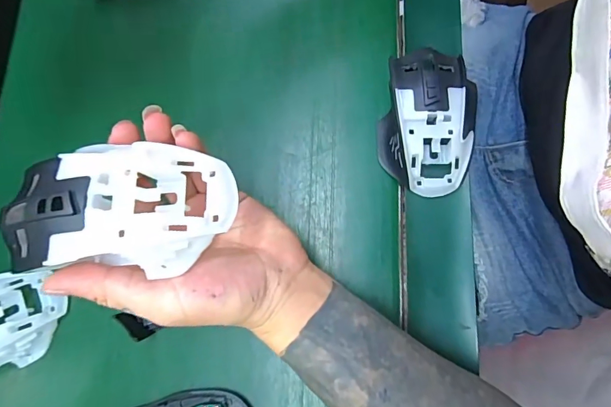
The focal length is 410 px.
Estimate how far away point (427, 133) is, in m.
0.299
